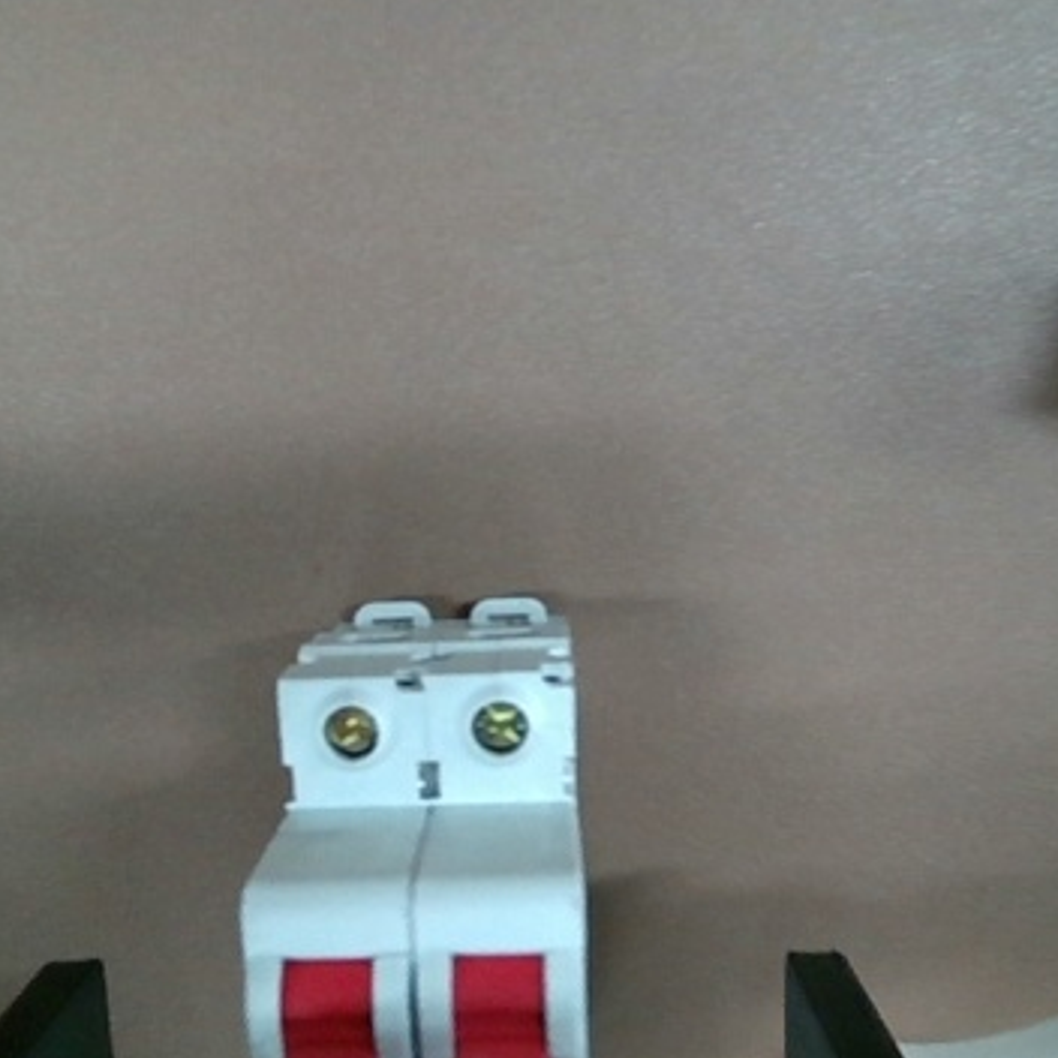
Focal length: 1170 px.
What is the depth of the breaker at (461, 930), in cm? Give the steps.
Actual span ≈ 3.5 cm
Edges: (245, 936), (584, 927)
Apparent span = √((584 − 245)² + (936 − 927)²) = 339 px
Depth = focal length × actual span ÷ apparent span = 1170 × 3.5 ÷ 339 = 12.1 cm
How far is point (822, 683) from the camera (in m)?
0.180
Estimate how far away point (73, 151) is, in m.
0.169
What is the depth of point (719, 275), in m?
0.170
